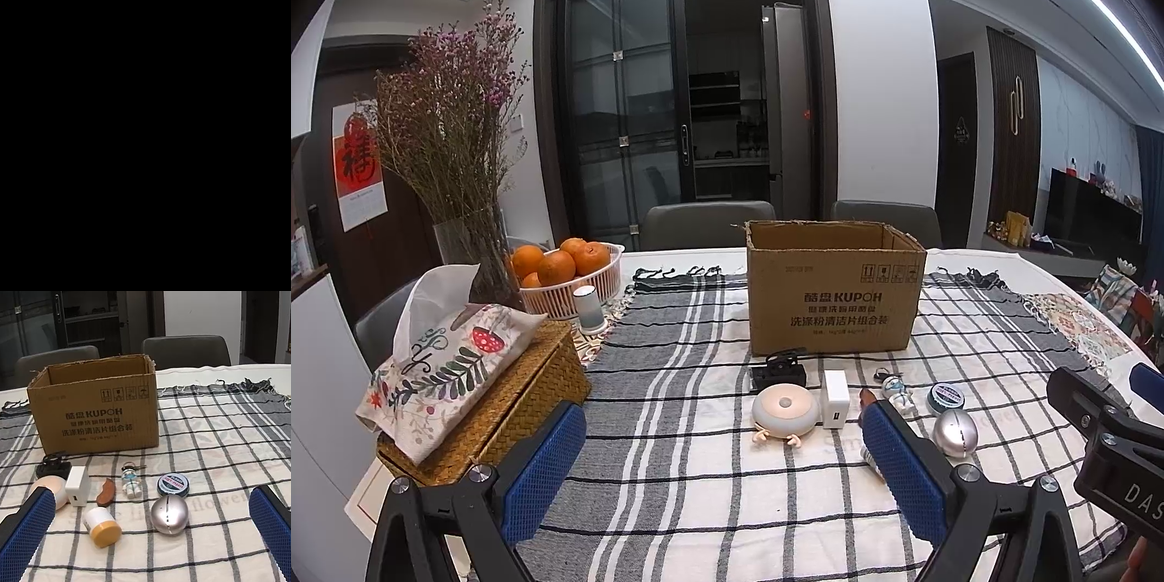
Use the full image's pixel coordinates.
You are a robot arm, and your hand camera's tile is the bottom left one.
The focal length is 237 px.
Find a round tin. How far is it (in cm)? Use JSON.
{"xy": [174, 485], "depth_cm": 35.1}
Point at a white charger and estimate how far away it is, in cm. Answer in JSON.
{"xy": [76, 486], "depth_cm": 32.4}
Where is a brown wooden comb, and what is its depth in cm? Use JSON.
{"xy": [105, 491], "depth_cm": 35.7}
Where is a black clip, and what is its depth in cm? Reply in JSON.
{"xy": [53, 467], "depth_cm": 38.7}
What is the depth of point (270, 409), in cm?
57.5
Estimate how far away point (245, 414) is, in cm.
56.4
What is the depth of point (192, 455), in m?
0.440
